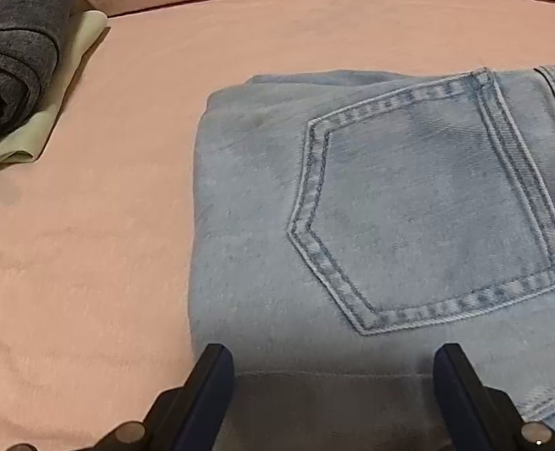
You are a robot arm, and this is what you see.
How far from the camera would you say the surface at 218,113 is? 0.193 m
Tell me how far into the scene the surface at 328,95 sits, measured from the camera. 0.178 m
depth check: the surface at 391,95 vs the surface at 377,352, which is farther the surface at 391,95
